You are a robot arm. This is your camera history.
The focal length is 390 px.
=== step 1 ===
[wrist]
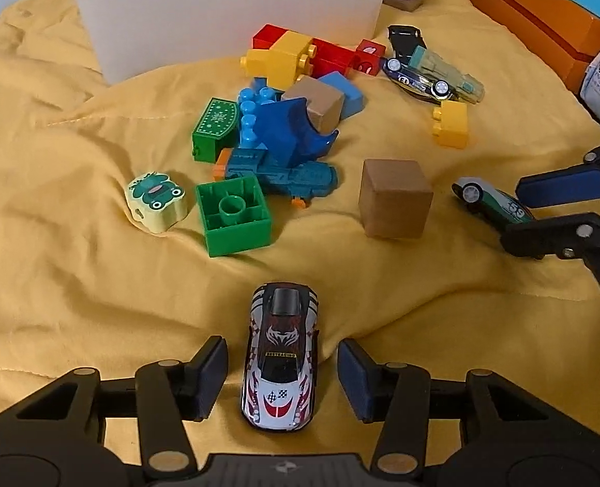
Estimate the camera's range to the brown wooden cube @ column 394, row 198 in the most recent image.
16.6 cm
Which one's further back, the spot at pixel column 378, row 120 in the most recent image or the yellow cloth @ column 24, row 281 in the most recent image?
the spot at pixel column 378, row 120 in the most recent image
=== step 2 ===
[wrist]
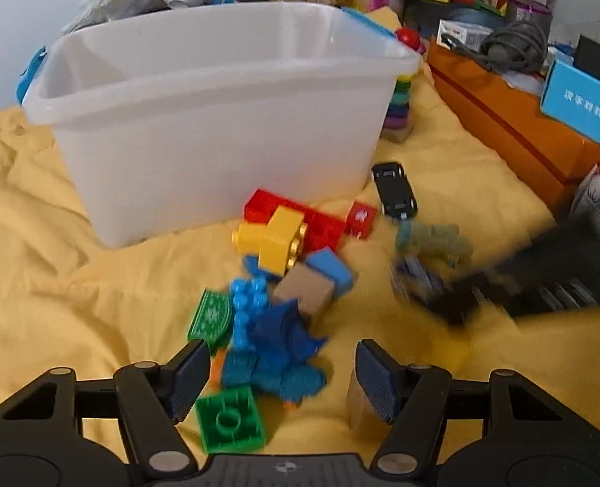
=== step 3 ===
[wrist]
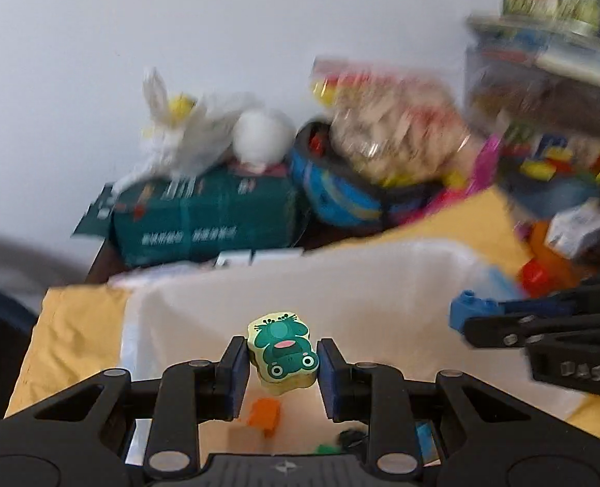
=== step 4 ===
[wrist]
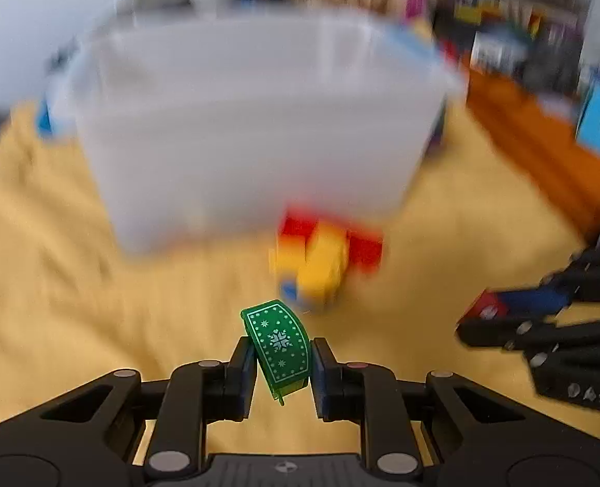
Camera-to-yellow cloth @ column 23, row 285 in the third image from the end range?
22.0 cm
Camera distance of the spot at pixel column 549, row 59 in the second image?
39.5 cm
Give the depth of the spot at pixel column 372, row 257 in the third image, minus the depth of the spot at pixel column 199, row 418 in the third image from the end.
11.8 cm
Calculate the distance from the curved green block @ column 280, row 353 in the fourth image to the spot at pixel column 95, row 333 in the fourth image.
13.4 cm
